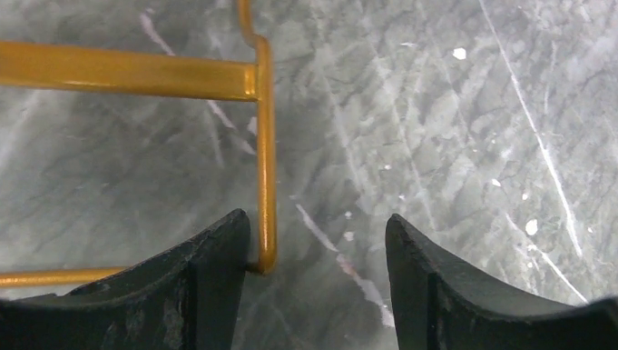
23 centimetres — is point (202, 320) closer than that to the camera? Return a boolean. True
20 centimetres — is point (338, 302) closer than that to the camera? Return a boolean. True
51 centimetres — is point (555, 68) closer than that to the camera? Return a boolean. True
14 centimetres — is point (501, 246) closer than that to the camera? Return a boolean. False
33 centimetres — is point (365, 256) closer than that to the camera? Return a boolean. True
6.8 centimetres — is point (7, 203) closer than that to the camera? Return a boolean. False
